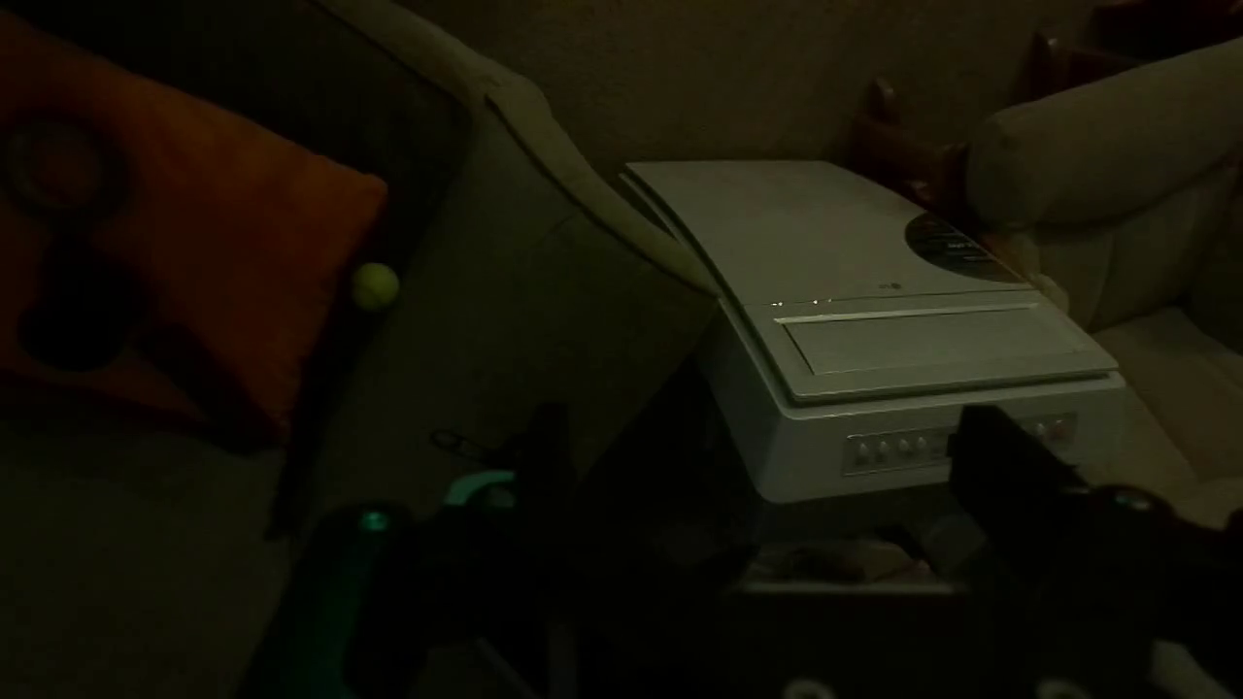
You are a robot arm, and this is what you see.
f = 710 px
(1) Quick check: the yellow-green ball wider than 7 centimeters?
Solution: No
(2) How far does the yellow-green ball lie from the point of view of this shot?
Solution: ~89.9 centimeters
(3) Which one is more in the foreground, the cushioned seat or the white boxy appliance?
Solution: The white boxy appliance
